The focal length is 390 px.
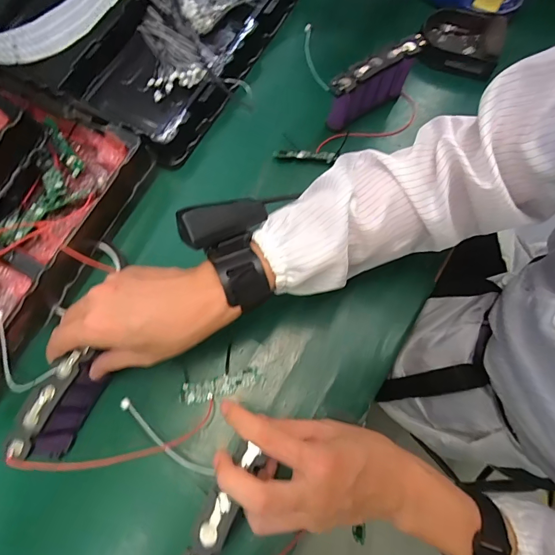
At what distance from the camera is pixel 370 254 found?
0.335 meters

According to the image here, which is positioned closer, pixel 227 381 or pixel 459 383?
pixel 227 381

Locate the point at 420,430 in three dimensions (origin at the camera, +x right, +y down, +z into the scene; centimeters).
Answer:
(21.5, 23.0, 61.7)

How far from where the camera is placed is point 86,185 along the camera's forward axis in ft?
1.470

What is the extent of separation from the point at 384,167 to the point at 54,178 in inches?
14.29

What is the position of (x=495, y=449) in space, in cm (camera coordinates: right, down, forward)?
(28.7, 22.6, 54.4)

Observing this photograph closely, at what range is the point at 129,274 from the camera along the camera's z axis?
32.1 cm

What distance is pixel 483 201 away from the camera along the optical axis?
319mm

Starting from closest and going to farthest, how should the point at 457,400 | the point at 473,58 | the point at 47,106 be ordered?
1. the point at 47,106
2. the point at 473,58
3. the point at 457,400

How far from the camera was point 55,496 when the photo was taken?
0.389 meters

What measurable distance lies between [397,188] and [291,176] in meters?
0.198

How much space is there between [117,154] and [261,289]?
0.810 ft

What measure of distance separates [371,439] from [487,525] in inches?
4.22

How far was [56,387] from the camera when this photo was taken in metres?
0.326

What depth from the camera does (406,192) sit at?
31.3cm

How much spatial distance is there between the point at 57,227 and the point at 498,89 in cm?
40.8

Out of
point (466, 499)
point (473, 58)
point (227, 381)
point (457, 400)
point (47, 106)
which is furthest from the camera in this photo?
point (457, 400)

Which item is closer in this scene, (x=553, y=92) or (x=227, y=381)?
(x=553, y=92)

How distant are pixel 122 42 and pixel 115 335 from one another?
0.438 metres

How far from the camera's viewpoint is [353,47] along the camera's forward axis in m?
0.563

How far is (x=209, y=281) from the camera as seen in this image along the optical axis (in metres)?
0.314

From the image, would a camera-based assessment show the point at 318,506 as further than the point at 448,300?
No

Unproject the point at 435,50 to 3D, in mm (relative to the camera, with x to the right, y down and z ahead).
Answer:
(198, -286, 489)
